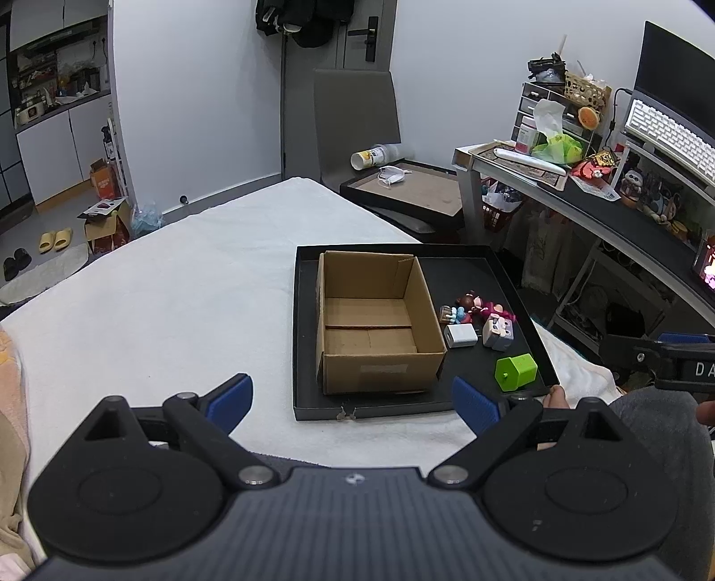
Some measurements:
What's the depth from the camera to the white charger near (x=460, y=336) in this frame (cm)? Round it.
About 50 cm.
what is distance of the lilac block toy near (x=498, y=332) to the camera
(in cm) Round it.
About 48 cm.
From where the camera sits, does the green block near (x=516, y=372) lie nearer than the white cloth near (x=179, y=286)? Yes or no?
Yes.
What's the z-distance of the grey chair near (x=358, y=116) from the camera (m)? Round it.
About 1.01 m.
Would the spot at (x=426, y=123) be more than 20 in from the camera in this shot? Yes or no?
Yes.
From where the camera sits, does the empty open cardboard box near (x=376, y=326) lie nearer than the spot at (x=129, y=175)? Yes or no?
Yes.
